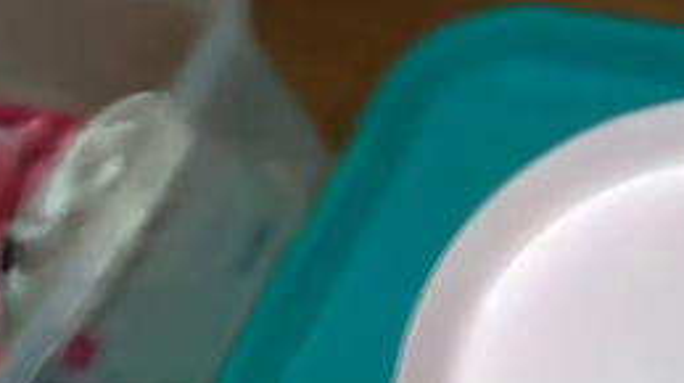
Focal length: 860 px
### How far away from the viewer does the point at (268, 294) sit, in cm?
30.1cm

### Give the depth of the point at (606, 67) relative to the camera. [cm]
30.8cm

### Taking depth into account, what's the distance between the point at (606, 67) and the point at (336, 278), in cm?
12.5cm

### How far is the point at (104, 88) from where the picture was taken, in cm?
39.9cm

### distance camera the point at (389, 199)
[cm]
31.9cm

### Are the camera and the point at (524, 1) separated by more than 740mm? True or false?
false

